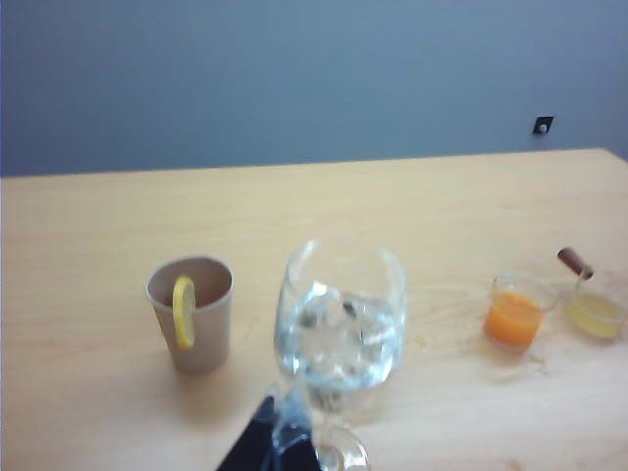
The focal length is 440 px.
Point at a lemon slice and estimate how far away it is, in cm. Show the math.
Location: (183, 298)
Endpoints: (183, 276), (183, 348)
Size in the image = 348 - 276 = 72 px
Real size ≈ 5.6 cm
Depth = focal length · real size / size in the image = 440 · 5.6 / 72 = 34.2 cm
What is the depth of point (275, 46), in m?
1.643
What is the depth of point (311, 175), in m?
0.766
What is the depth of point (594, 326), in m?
0.483
